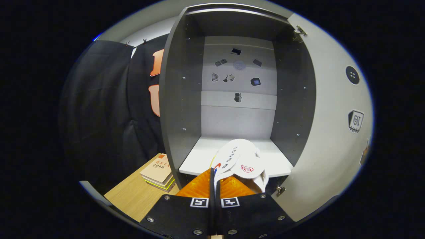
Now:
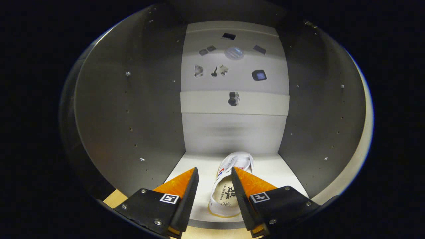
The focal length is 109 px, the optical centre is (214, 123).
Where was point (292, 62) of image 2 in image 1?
[280, 71]
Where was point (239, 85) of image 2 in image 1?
[241, 88]
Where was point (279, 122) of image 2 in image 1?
[270, 115]
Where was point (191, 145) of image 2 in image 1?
[206, 129]
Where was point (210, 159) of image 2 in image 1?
[220, 140]
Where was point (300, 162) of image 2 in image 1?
[284, 139]
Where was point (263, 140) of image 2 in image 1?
[258, 128]
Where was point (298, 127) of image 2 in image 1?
[282, 116]
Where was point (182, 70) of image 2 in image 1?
[202, 75]
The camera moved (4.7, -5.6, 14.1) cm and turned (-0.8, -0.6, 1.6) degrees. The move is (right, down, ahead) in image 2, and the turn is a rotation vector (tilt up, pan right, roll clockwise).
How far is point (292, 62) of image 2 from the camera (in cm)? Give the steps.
Match in image 1: (280, 71)
Lens distortion: too large to triangulate
Depth: about 20.2 cm
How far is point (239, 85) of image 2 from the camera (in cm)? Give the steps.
Match in image 1: (241, 88)
Lens distortion: too large to triangulate
Depth: about 29.9 cm
